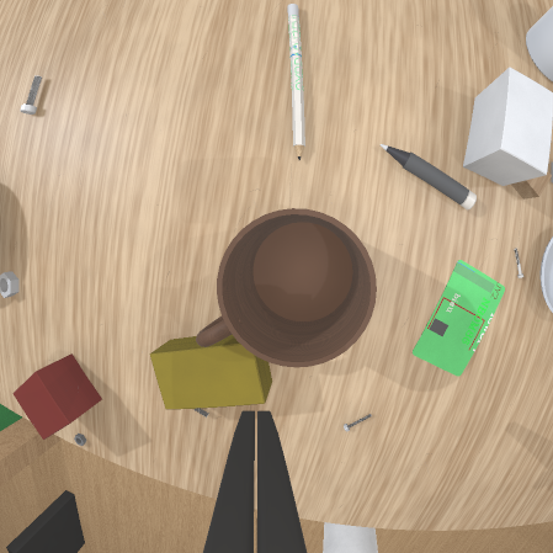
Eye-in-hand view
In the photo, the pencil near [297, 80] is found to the right of the gripper.
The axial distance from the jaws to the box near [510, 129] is 10.0 centimeters.
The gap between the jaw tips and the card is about 21.7 centimeters.
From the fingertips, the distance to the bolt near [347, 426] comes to 19.9 centimeters.
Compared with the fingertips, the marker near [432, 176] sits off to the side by 13.0 centimeters right.
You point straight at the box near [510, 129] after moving 16.2 centimeters right and 11.4 centimeters up.
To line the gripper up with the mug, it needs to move 2.9 centimeters right.
